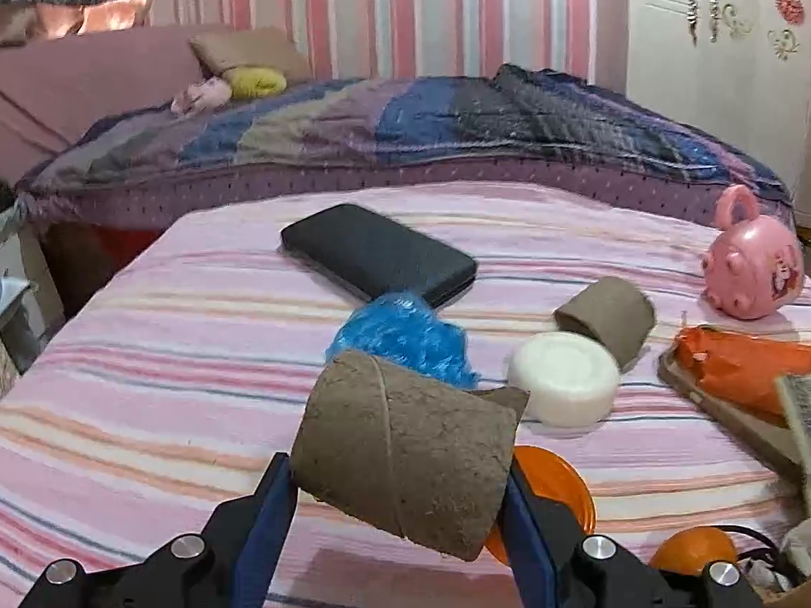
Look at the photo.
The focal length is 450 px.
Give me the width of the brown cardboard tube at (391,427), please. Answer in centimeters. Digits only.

5.2

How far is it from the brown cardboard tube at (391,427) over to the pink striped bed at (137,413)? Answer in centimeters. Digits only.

18.0

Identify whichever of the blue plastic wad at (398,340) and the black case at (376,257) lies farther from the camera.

black case

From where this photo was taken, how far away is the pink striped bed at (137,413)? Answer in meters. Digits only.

0.218

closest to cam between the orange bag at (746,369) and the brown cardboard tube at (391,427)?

brown cardboard tube

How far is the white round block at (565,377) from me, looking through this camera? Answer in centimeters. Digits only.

21.1

